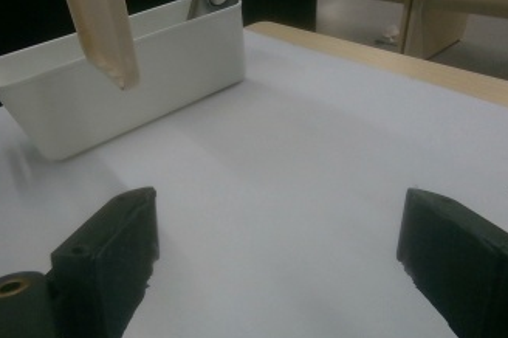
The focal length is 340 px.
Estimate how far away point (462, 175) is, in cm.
27.3
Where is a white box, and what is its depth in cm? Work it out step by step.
Pixel: (70, 109)
Opposite edges: (11, 114), (242, 41)
Size in the image = sqrt((242 - 11)^2 + (114 - 41)^2) = 242 px
True size ≈ 25.9 cm
Distance from the camera = focal length * true size / size in the image = 340 * 25.9 / 242 = 36.4 cm
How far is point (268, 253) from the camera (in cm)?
24.3
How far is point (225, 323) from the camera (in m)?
0.21
